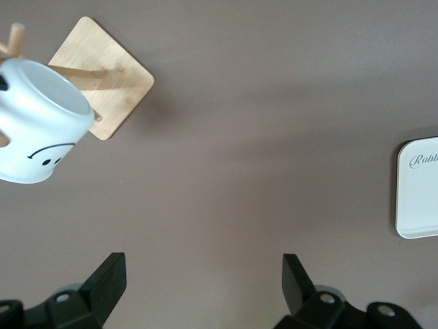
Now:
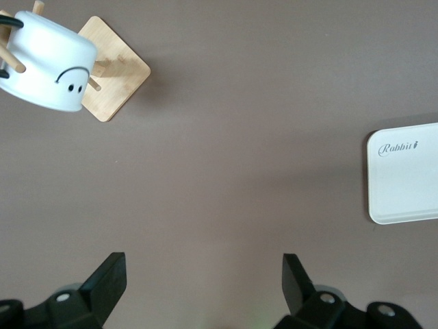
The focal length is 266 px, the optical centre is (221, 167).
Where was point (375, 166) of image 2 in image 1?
[405, 179]
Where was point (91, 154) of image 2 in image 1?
[92, 175]
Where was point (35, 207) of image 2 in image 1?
[35, 232]
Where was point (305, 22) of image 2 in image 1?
[334, 18]
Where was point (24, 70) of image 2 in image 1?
[7, 143]
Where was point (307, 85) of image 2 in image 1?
[334, 92]
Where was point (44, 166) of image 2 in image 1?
[41, 190]
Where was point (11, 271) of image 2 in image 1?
[16, 297]
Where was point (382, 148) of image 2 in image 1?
[414, 159]
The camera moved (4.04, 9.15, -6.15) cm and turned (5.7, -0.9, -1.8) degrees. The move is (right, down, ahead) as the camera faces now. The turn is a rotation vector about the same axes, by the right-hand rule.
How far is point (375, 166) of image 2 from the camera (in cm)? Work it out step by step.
Same point in image 1: (405, 179)
Lens distortion: small
Corrected for the turn = (405, 179) rotated by (-5.7, 0.9, 1.8) degrees = (412, 212)
Shift in y = 212 - 166 = 46 px
Pixels from centre = 212 - 167 = 45 px
Depth = (focal length · move down - pixels from centre · move ahead) / shift = (266 · 9.15 - 45 · (-6.15)) / 46 = (2433.9 - (-276.75)) / 46 = 2710.65 / 46 = 58.9 cm
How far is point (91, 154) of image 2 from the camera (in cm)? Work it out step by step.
Same point in image 1: (92, 175)
Lens distortion: small
Corrected for the turn = (92, 175) rotated by (-5.7, 0.9, 1.8) degrees = (96, 197)
Shift in y = 197 - 154 = 43 px
Pixels from centre = 197 - 167 = 30 px
Depth = (focal length · move down - pixels from centre · move ahead) / shift = (266 · 9.15 - 30 · (-6.15)) / 43 = (2433.9 - (-184.5)) / 43 = 2618.4 / 43 = 60.9 cm
